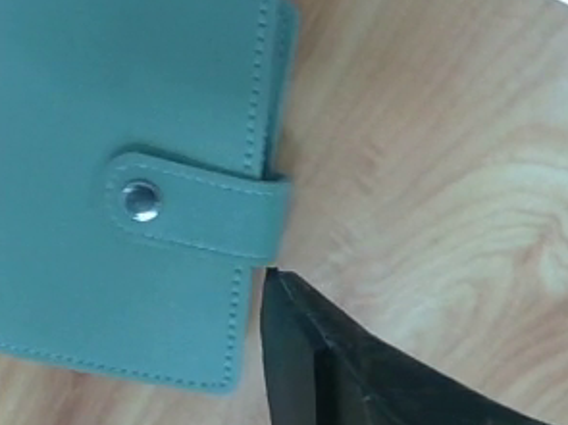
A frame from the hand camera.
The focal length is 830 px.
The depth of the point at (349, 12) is 20 centimetres.
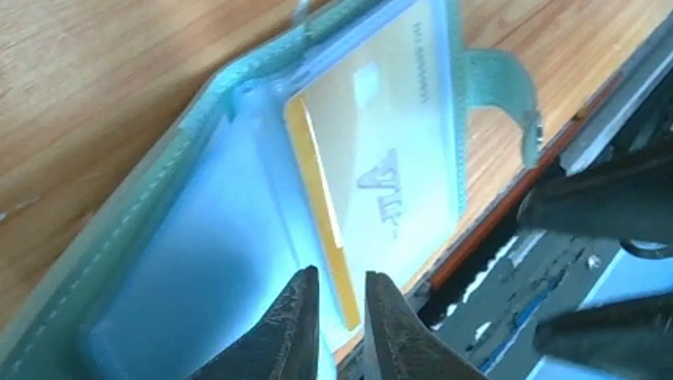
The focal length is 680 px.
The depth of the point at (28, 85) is 12 centimetres.
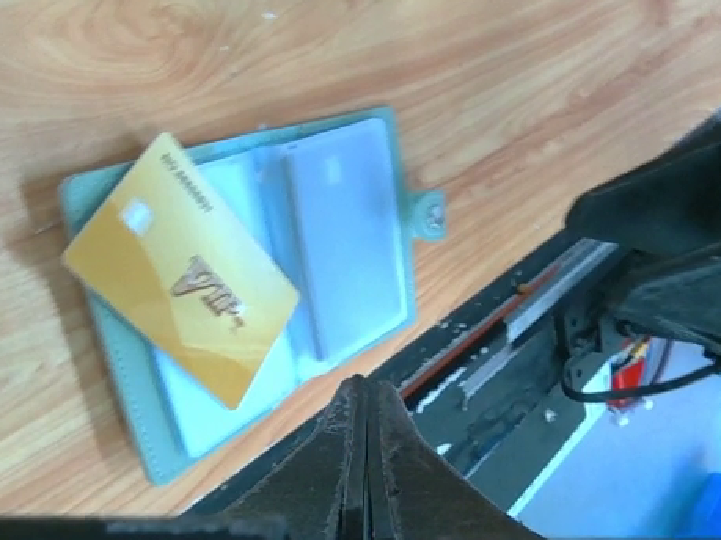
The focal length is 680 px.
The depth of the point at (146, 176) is 21 centimetres.
